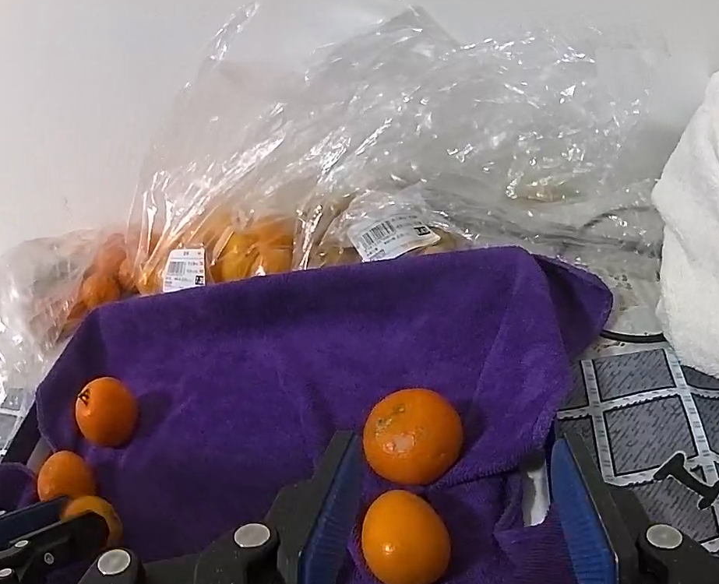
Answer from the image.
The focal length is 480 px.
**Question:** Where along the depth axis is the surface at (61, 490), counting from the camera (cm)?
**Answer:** 21.4 cm

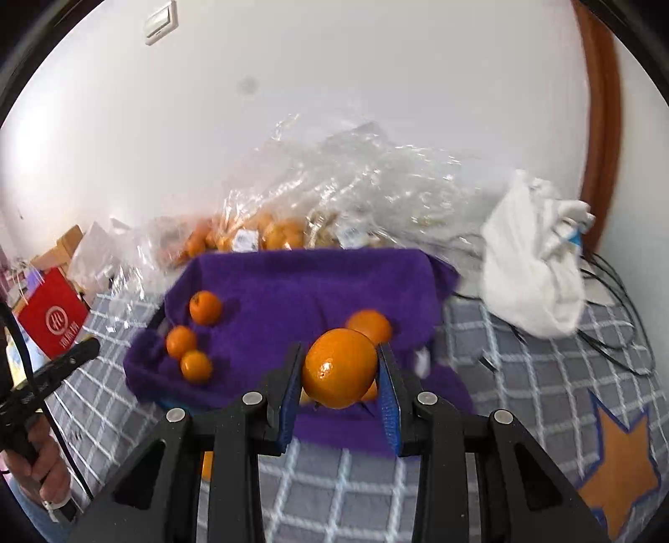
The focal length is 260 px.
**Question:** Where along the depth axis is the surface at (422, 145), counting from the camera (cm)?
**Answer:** 35.4 cm

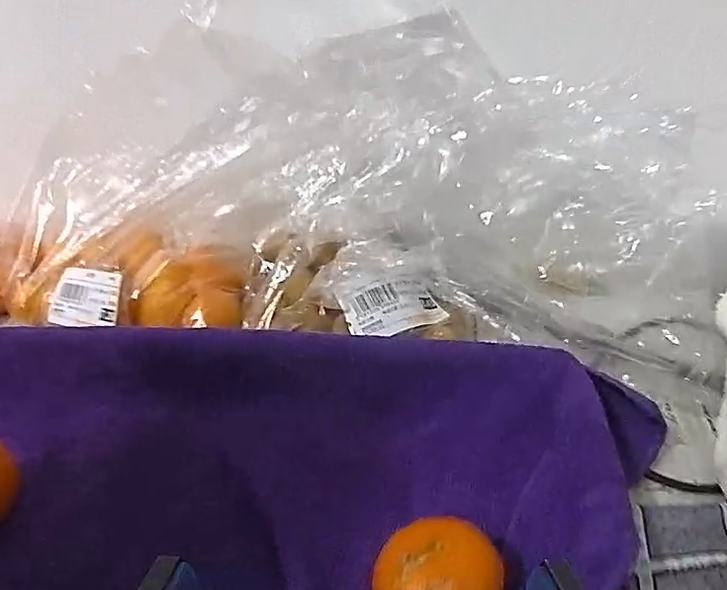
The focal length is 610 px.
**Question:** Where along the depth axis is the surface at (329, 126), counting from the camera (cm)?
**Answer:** 35.5 cm

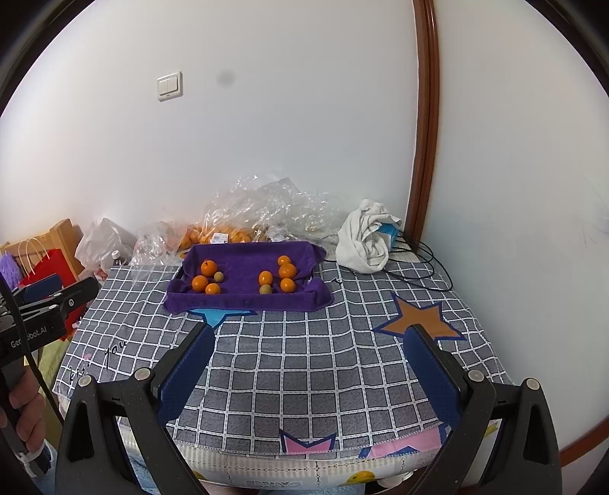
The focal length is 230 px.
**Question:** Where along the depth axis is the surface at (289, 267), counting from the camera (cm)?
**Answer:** 53.5 cm

